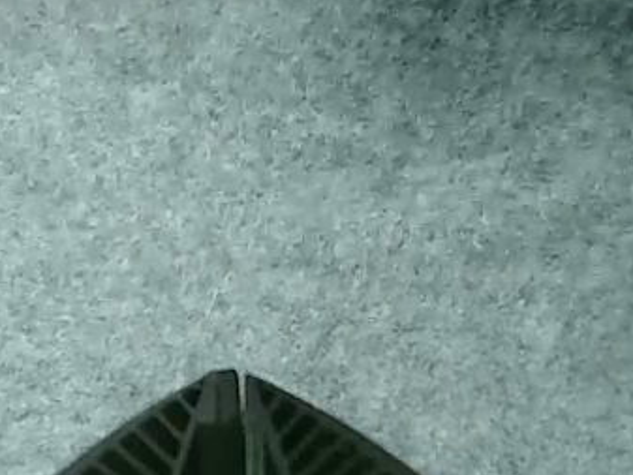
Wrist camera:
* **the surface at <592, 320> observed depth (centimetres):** 21.4
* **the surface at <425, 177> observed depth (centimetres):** 20.1
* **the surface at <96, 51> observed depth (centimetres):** 19.0
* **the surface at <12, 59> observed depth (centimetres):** 19.0
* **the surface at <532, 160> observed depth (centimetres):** 20.1
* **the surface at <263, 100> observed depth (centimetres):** 19.4
